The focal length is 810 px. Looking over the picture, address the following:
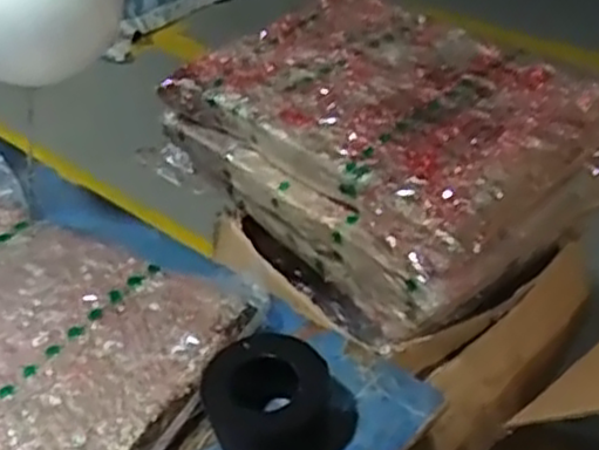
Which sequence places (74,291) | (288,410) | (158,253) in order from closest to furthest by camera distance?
(288,410)
(74,291)
(158,253)

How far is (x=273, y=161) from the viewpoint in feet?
3.459

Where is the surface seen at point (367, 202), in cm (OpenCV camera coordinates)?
(7.8, -2.6, 93.2)

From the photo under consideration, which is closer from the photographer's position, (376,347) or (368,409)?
(368,409)

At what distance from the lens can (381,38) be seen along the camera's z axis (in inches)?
48.54

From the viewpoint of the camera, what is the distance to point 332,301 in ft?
4.052

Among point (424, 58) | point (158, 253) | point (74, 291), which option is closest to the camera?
point (74, 291)

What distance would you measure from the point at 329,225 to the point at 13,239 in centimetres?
38.2

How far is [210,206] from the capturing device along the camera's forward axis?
1.229 m

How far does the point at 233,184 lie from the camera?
111.2 centimetres

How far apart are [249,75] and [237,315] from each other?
16.49 inches

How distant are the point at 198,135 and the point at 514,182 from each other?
458mm

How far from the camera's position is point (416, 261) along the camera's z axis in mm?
842

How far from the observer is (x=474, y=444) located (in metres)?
1.051

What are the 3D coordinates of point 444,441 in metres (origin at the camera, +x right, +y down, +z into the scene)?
(0.178, 0.264, 0.984)

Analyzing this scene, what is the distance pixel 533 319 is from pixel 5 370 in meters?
0.669

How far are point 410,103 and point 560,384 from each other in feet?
2.254

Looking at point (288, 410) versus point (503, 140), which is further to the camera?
point (503, 140)

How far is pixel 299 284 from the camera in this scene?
1.254 metres

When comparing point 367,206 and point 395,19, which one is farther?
point 395,19

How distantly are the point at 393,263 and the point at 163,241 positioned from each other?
0.328 meters

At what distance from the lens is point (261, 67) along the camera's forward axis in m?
1.159

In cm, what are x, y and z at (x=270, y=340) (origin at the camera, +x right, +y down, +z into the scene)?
(-2.8, 11.2, 78.9)
